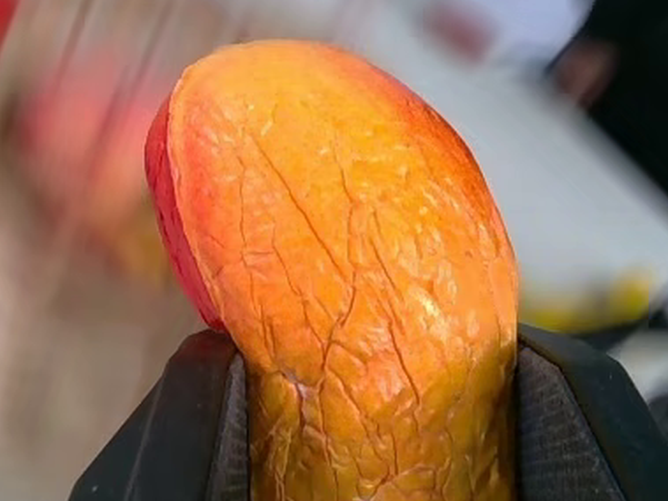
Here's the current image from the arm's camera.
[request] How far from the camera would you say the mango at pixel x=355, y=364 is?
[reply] about 77 millimeters
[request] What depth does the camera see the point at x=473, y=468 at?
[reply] about 80 millimeters
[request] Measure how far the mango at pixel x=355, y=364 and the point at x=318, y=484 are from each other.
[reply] about 14 millimeters
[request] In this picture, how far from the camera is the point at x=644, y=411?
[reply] about 71 millimeters
